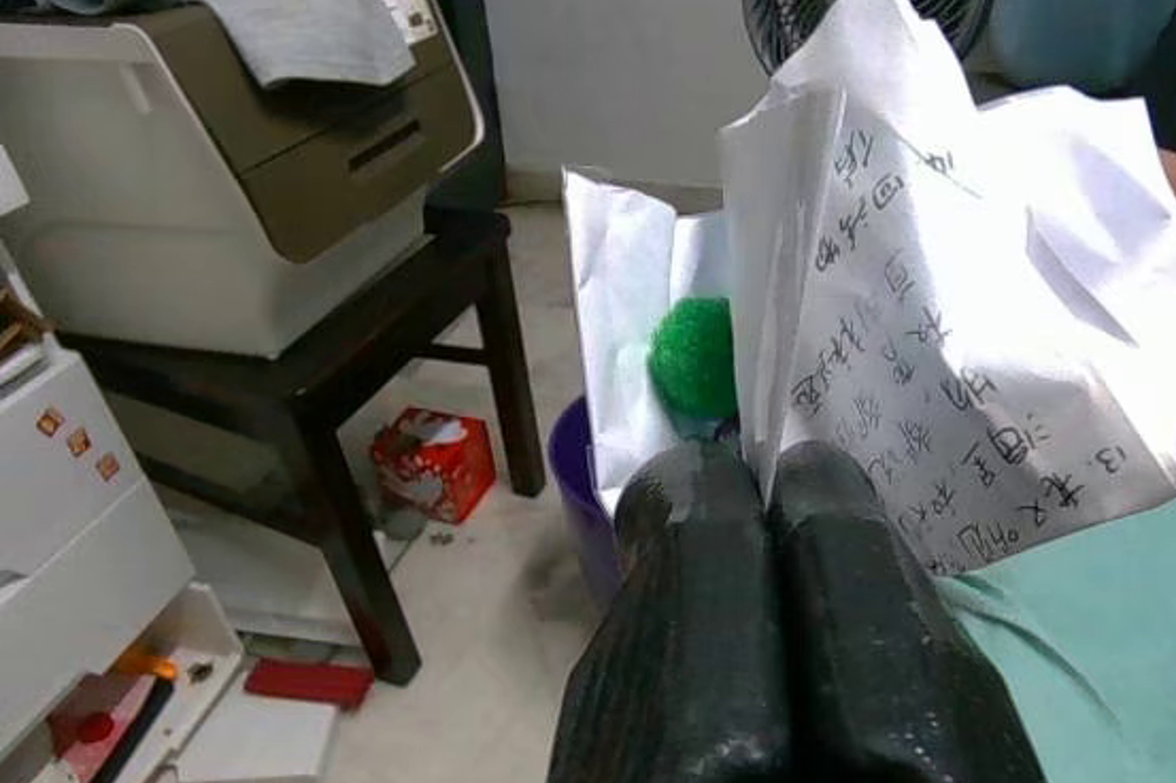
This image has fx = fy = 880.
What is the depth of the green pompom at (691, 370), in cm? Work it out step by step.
Actual size ≈ 1.7 cm
Opposite edges: (687, 298), (695, 415)
Size in the image = √((695 − 687)² + (415 − 298)²) = 117 px
Depth = focal length × actual size / size in the image = 880 × 1.7 / 117 = 12.8 cm
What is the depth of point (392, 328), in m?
0.907
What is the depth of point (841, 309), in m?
0.107
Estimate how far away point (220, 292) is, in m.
0.794
